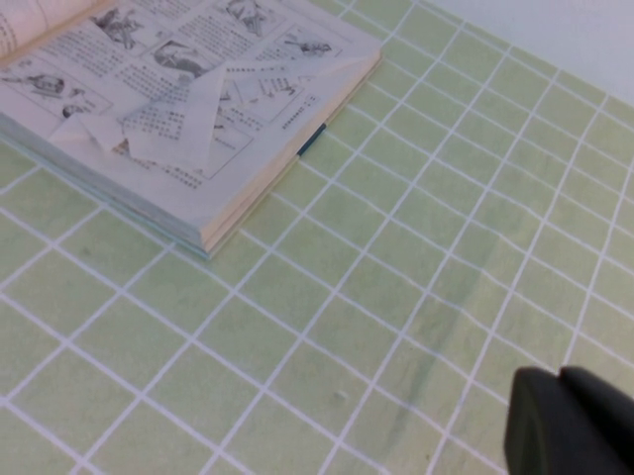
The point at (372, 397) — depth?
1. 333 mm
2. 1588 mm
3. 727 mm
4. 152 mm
1
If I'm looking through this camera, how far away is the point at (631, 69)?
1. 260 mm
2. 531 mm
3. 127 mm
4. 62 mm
2
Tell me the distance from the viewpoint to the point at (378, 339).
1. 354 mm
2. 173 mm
1
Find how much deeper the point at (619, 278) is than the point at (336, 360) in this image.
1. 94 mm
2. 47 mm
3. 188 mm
1
